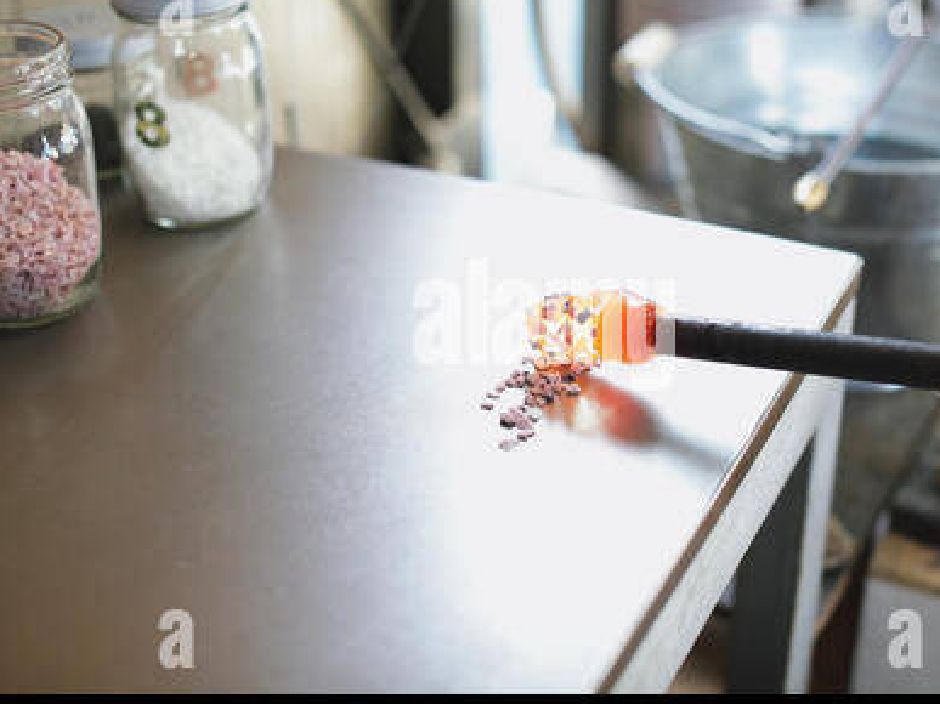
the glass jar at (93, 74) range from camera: 4 ft.
